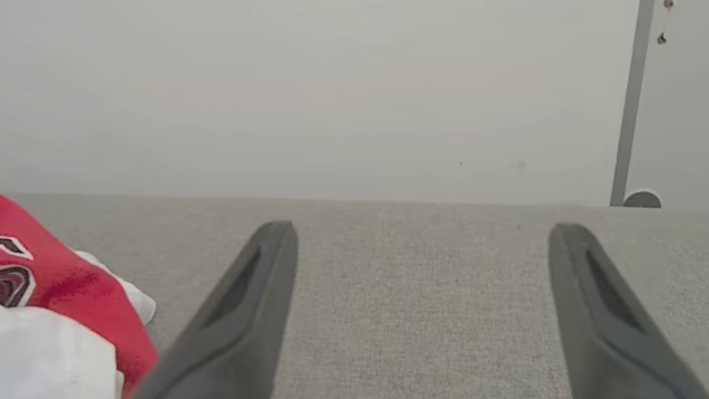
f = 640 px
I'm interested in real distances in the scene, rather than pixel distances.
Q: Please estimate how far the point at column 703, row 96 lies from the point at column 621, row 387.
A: 684mm
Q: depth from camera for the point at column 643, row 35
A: 607mm
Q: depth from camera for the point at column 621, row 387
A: 77mm
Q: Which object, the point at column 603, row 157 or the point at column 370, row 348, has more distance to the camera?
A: The point at column 603, row 157
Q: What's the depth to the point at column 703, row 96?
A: 654mm
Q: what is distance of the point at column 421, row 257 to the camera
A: 410mm
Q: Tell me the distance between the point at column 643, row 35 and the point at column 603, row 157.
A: 131mm
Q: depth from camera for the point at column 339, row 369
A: 322mm
